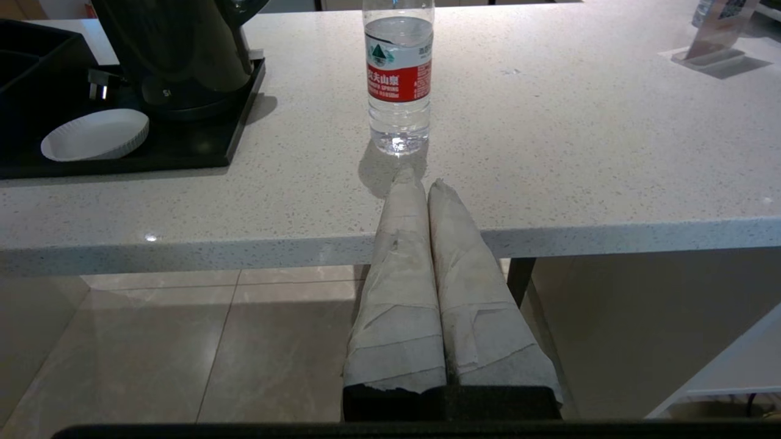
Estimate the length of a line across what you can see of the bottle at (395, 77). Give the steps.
True span ≈ 5.5 cm
Edges: (367, 77), (430, 77)
Apparent span = 430 - 367 = 63 px
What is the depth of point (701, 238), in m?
0.318
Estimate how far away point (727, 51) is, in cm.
52.0
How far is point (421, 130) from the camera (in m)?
0.378
